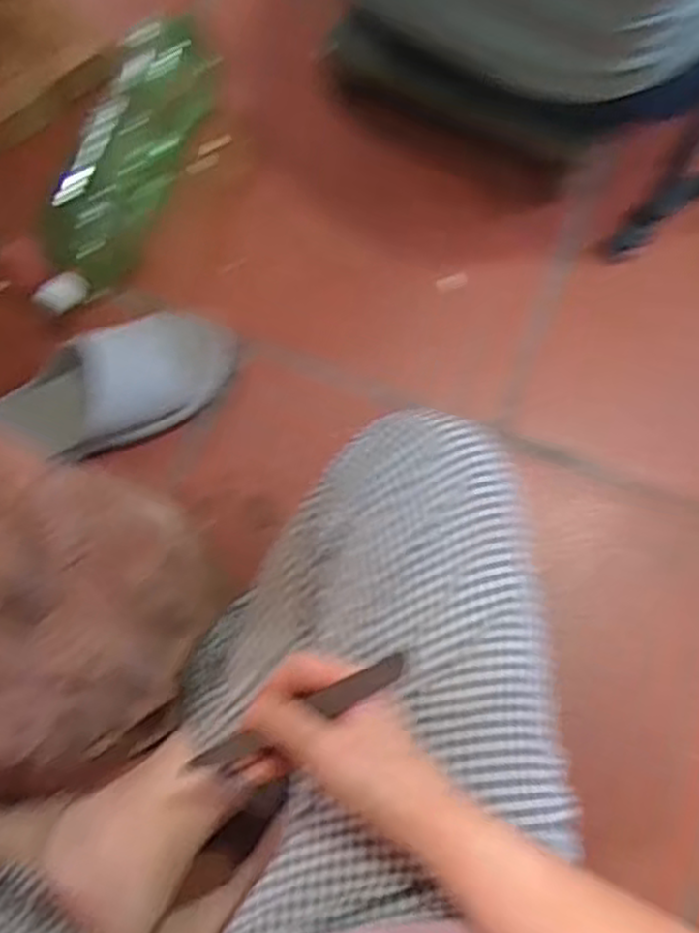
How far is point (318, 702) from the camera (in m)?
0.432
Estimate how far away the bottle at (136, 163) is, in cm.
77.4
